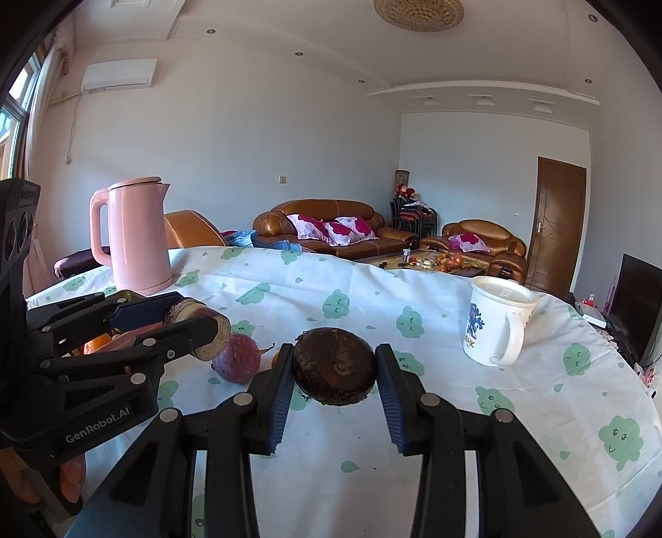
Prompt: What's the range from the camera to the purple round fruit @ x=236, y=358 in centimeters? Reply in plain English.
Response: The depth of the purple round fruit @ x=236, y=358 is 21.5 cm.

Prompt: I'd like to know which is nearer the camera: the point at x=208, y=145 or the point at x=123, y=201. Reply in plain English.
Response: Between the point at x=208, y=145 and the point at x=123, y=201, the one that comes first in depth is the point at x=123, y=201.

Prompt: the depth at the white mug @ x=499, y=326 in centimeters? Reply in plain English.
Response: Judging by eye, the white mug @ x=499, y=326 is 25.0 cm from the camera.

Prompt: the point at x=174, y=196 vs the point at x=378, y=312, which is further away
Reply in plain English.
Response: Between the point at x=174, y=196 and the point at x=378, y=312, the more distant from the lens is the point at x=174, y=196.

